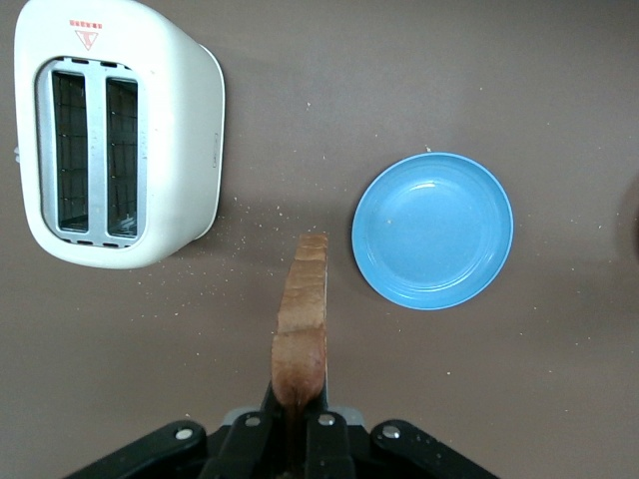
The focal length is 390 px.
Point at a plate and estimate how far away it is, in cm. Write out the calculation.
Position in the image: (433, 220)
Edges: (352, 231), (512, 231)
Span in the image = 512 - 352 = 160 px
Physical span ≈ 19.8 cm
Depth = focal length * physical span / span in the image = 390 * 19.8 / 160 = 48.3 cm
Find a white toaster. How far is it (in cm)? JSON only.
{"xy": [121, 95], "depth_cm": 32.1}
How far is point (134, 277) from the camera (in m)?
0.507
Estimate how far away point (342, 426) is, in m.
0.114
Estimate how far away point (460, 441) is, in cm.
58.0
